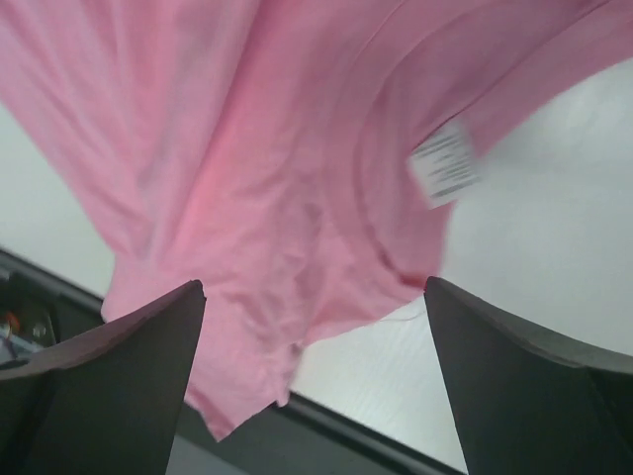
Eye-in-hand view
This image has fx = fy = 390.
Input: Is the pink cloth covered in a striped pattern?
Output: No, it's plain.
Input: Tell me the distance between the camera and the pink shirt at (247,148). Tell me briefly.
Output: Roughly 235 millimetres from the viewpoint.
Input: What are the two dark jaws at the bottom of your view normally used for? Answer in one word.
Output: Gripping
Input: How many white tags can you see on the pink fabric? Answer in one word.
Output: One
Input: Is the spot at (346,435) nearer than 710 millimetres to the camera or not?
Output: yes
